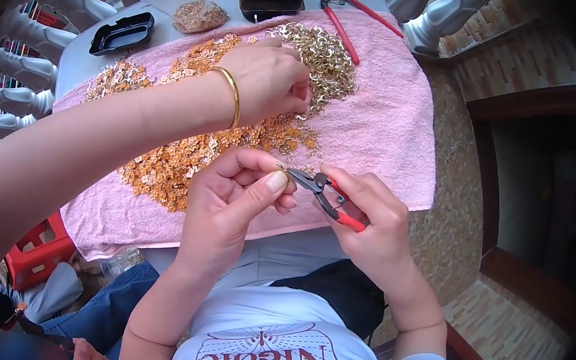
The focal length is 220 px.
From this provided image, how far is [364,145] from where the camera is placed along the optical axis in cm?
25.4

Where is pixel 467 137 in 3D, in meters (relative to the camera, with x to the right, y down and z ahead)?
(0.892, -0.218, 0.808)

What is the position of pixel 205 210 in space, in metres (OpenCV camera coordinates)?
(-0.063, 0.024, 0.162)

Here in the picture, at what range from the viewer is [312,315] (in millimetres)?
261

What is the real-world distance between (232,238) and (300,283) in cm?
21.3

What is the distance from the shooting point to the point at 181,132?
12.8 cm

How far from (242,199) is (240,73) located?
0.319 feet

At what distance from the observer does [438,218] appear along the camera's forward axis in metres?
0.85

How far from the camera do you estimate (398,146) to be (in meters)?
0.25

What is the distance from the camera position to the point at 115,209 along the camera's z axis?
0.23 metres

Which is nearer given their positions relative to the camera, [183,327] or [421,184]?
[183,327]

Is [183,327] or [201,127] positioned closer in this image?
[201,127]

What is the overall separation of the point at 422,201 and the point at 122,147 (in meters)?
0.33

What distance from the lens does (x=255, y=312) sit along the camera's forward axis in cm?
25.8

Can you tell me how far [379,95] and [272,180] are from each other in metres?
0.18

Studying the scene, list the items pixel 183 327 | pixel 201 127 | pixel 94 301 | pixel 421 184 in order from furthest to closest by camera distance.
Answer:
pixel 94 301, pixel 421 184, pixel 183 327, pixel 201 127

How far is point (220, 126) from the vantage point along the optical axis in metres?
0.15

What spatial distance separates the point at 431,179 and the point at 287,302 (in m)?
0.26

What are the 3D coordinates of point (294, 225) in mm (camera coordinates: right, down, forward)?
(8, 53, 255)

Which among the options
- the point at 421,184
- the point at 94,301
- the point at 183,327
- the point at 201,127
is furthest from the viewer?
the point at 94,301

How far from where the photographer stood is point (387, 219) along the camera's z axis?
0.590 ft

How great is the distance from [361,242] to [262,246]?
0.23m
